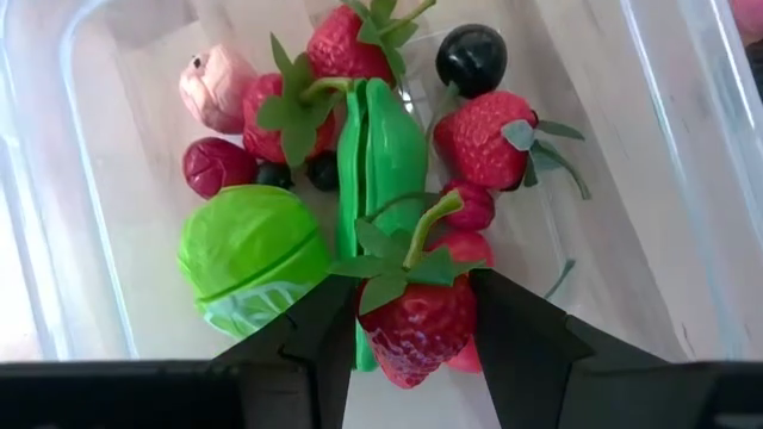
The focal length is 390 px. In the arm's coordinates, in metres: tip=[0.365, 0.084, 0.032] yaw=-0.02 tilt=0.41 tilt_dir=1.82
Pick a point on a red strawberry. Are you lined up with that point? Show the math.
Red strawberry: at (410, 328)
Going straight down, the gripper lands at: (420, 285)
Offset right in the picture ≈ -0.002 m
Offset up in the picture ≈ -0.008 m
Picture right, in the arm's axes = (cos(yaw), sin(yaw)) = (cos(-0.02), sin(-0.02)) = (1.000, -0.020)
Picture up, in the arm's axes = (-sin(yaw), cos(yaw)) = (0.020, 1.000)
Move = offset right × picture right + offset up × picture up = -0.002 × (1.000, -0.020) + (-0.008) × (0.020, 1.000) = (-0.002, -0.008) m
New position = tip + move = (0.365, 0.084) + (-0.002, -0.008) = (0.363, 0.076) m
Length of the move = √((-0.002)² + (-0.008)²) = 0.008 m
Lined up (within 0.02 m)? 0.008 < 0.02, so yes
